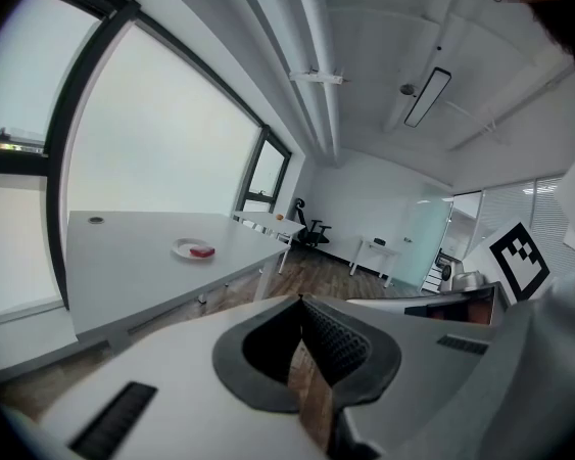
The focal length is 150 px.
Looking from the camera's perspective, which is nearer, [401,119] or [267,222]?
[267,222]

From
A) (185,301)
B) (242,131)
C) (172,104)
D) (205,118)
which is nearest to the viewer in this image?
(185,301)

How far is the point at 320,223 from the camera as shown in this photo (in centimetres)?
326.8

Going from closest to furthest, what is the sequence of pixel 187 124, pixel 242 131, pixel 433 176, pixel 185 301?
pixel 185 301 < pixel 187 124 < pixel 242 131 < pixel 433 176

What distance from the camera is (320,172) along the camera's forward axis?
3.202 m

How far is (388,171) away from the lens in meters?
2.740

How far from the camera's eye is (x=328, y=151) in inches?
95.73

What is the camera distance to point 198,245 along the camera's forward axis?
49.6 cm

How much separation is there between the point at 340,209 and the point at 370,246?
39.81 inches

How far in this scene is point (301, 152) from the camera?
2.226 meters

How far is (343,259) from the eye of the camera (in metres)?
3.189

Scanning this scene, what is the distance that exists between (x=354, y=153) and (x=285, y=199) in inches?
75.96

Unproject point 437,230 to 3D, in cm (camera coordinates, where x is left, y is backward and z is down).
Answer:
(-320.4, -247.5, 6.8)

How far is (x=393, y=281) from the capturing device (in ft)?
9.180

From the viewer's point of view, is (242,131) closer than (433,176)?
Yes

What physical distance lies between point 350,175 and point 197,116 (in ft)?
9.624

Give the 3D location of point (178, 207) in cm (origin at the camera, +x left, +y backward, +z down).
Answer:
(91.3, -114.6, -17.8)

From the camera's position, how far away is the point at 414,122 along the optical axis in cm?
157.9

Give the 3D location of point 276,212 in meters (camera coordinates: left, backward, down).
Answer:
(0.191, -2.579, -0.299)

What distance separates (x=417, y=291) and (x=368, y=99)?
401.3cm

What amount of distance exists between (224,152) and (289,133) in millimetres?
806

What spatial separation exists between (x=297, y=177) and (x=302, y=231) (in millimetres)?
1034

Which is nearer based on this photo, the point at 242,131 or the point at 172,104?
the point at 172,104
